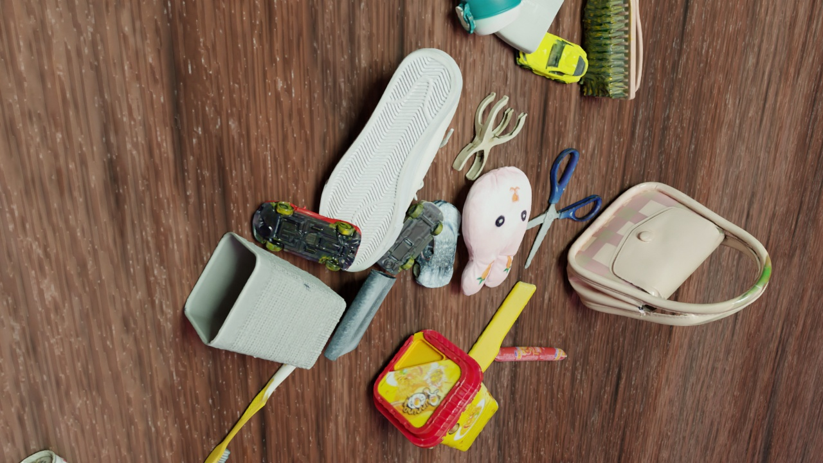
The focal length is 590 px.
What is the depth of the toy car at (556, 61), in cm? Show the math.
Edges: (518, 51), (581, 78)
Actual size ≈ 8.1 cm
Size in the image = sqrt((581 - 518)^2 + (78 - 51)^2) = 69 px
Depth = focal length * actual size / size in the image = 590 * 8.1 / 69 = 69.3 cm
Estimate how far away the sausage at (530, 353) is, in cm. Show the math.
Edges: (497, 354), (566, 354)
Actual size ≈ 9.8 cm
Size in the image = 566 - 497 = 69 px
Depth = focal length * actual size / size in the image = 590 * 9.8 / 69 = 83.8 cm
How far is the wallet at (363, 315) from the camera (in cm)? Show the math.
Edges: (384, 272), (332, 360)
Actual size ≈ 10.8 cm
Size in the image = sqrt((384 - 332)^2 + (360 - 272)^2) = 102 px
Depth = focal length * actual size / size in the image = 590 * 10.8 / 102 = 62.5 cm
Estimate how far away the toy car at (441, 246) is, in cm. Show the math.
Edges: (453, 205), (427, 287)
Actual size ≈ 10.2 cm
Size in the image = sqrt((453 - 427)^2 + (287 - 205)^2) = 86 px
Depth = focal length * actual size / size in the image = 590 * 10.2 / 86 = 70.0 cm
